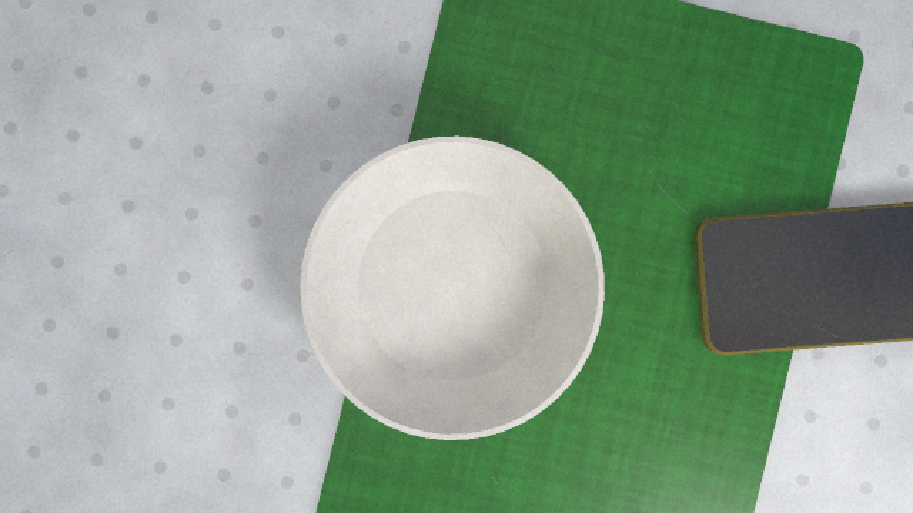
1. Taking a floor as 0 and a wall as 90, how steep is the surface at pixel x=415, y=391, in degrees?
59
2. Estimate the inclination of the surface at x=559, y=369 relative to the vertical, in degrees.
28
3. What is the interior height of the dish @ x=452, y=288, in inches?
1.4
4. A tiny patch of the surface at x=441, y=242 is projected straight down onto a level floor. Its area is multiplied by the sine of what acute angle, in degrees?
90
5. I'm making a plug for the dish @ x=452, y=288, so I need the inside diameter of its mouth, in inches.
5.7
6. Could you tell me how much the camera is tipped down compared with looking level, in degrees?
90
